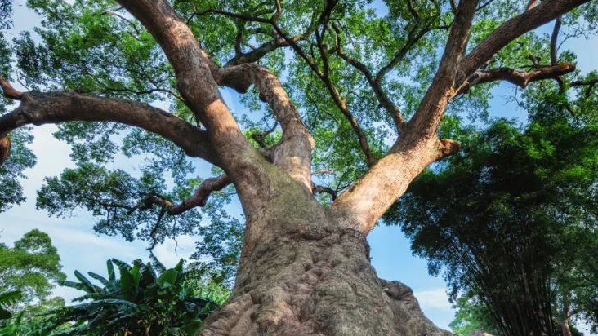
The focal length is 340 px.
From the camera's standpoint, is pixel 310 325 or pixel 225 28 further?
pixel 225 28

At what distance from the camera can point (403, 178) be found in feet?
13.6

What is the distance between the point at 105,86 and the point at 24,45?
1.47 m

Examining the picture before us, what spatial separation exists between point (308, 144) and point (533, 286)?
6.09 m

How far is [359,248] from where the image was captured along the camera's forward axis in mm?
3024

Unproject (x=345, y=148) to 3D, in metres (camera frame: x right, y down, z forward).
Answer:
(1.29, -0.50, 8.82)

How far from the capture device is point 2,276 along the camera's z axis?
15.2 metres

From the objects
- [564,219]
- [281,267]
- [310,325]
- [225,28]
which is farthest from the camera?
[225,28]

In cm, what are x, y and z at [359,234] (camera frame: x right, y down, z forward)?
(60, 65, 318)

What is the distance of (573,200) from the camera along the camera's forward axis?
600cm

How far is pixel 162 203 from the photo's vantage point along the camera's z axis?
22.7 ft

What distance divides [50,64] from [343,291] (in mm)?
7669

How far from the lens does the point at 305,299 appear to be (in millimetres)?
2336

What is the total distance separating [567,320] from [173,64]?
55.4 ft

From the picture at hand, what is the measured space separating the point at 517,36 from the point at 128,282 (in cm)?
647

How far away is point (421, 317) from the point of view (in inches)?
103

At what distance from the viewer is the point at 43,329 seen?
6629 mm

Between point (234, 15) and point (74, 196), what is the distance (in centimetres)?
485

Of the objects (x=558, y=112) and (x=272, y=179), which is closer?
(x=272, y=179)

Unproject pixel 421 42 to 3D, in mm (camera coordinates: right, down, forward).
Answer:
(2893, -2916, 7800)

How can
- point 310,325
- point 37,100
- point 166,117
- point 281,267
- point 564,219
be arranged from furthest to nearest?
point 564,219 > point 166,117 > point 37,100 > point 281,267 > point 310,325

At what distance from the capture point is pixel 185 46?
4077 millimetres

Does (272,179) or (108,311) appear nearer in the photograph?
(272,179)
